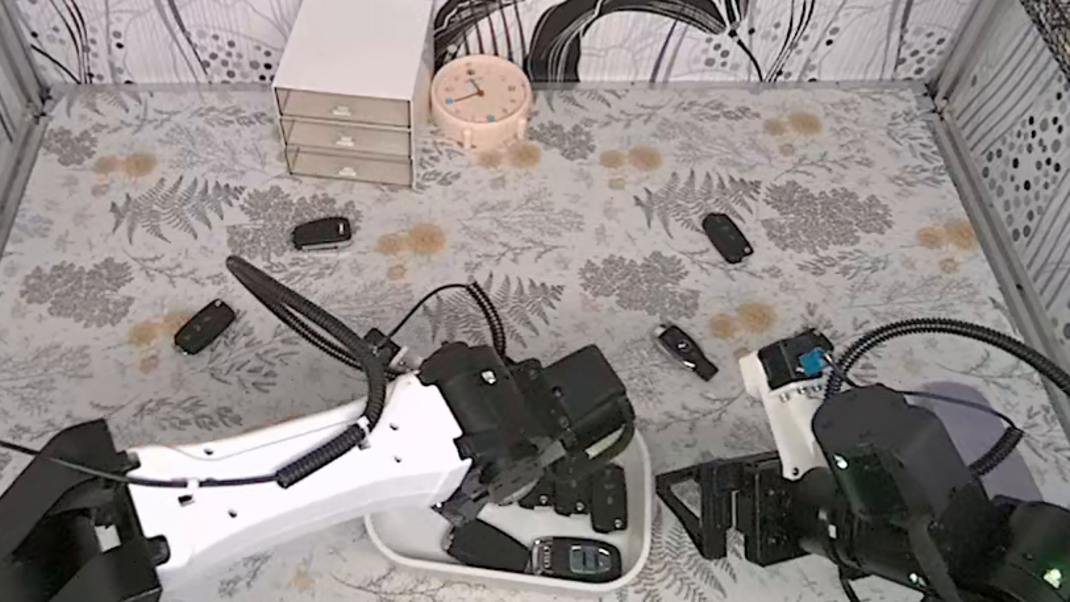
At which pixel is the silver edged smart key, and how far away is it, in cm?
(583, 559), 84.5 cm
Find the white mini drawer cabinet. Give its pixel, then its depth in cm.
(350, 78), 105.0 cm
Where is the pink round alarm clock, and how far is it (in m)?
(475, 103), 1.186 m
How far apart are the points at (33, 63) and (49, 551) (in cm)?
88.6
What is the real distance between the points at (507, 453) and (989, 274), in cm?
77.0
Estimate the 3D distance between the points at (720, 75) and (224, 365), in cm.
72.7
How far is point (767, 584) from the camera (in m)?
0.845
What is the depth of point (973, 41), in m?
1.186
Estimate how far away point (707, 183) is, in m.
1.141
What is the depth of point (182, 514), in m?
0.449
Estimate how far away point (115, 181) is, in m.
1.151
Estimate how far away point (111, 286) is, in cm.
105.3
